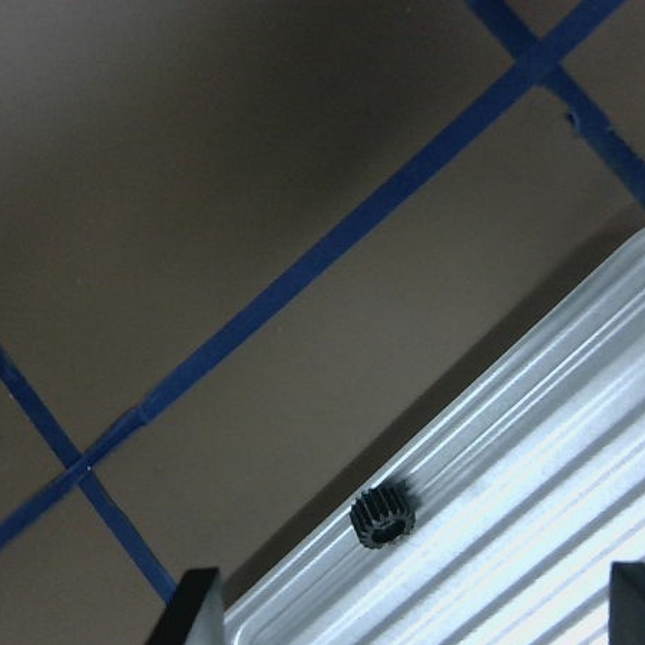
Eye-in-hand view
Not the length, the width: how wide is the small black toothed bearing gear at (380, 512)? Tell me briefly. The small black toothed bearing gear at (380, 512): about 2.1 centimetres.
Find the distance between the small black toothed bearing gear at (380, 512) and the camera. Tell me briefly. I'd estimate 23.1 centimetres.
